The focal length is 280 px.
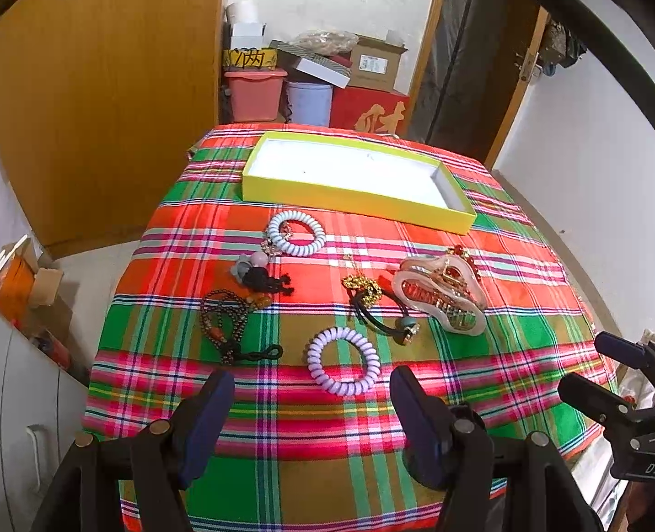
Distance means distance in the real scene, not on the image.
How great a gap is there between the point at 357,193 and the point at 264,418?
0.763 ft

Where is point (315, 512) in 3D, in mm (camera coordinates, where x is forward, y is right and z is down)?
(116, -5, 141)

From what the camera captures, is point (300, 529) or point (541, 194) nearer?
point (300, 529)

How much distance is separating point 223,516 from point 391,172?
445mm

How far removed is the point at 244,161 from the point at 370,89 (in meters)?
1.015

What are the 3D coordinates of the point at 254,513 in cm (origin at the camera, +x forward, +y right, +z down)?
(11.0, -4.1, 14.0)

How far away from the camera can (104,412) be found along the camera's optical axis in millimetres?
127

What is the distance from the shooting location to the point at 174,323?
0.188m

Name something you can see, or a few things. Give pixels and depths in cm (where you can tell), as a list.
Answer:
- lilac coil bracelet [342, 361]
- bare yellow tray [354, 195]: 29.7 cm

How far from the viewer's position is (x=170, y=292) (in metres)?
0.206

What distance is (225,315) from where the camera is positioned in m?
0.201

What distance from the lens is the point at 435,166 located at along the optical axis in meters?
0.416

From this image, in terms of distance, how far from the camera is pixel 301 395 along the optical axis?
170mm

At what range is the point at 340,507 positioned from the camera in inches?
4.70

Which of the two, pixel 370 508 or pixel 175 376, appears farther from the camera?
pixel 175 376

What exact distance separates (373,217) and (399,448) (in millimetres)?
242

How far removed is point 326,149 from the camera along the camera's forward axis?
0.403 metres

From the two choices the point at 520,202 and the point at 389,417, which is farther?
the point at 520,202
